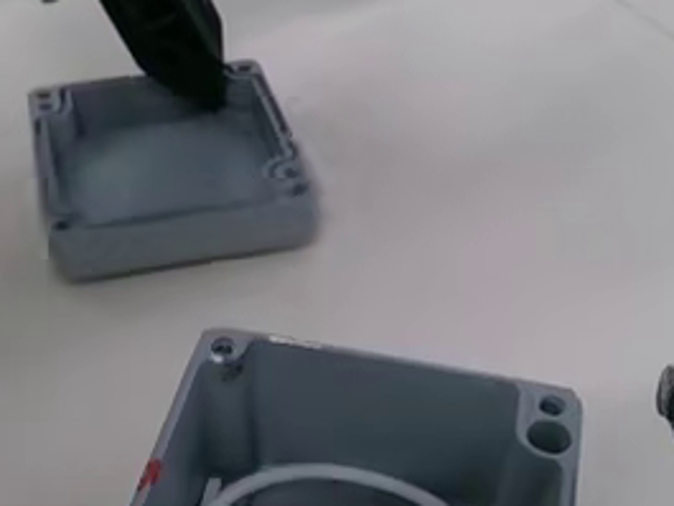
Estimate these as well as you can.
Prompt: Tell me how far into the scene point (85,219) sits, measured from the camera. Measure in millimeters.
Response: 262 mm

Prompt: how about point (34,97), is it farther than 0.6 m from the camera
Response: No

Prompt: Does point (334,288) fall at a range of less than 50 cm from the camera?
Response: Yes

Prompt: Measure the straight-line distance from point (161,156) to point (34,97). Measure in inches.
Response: 1.6 in

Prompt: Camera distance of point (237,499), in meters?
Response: 0.181 m

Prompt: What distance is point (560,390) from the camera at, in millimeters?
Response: 179 mm

